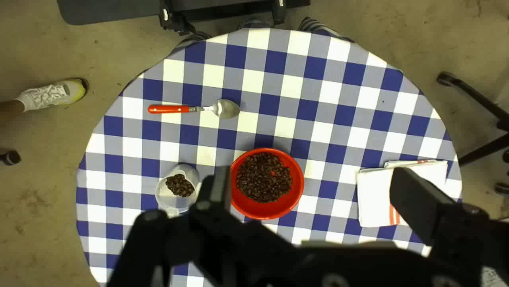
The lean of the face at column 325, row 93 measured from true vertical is 90°.
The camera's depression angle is 74°.
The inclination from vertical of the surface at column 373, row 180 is 83°.
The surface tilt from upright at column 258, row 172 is 80°.
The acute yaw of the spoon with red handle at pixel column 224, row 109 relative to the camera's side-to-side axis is 2°.
